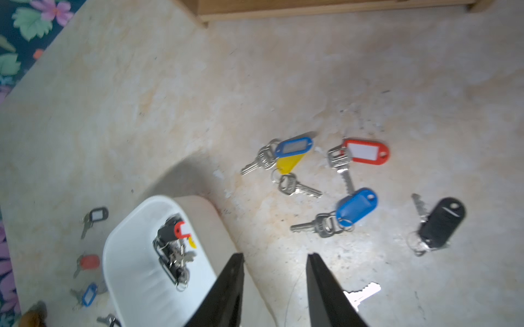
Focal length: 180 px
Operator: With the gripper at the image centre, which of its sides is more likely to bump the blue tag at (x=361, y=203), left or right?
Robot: Right
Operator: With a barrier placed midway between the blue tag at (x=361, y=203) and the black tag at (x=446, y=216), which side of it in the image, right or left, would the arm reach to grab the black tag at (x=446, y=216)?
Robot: Right
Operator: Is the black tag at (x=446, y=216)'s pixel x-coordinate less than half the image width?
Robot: No
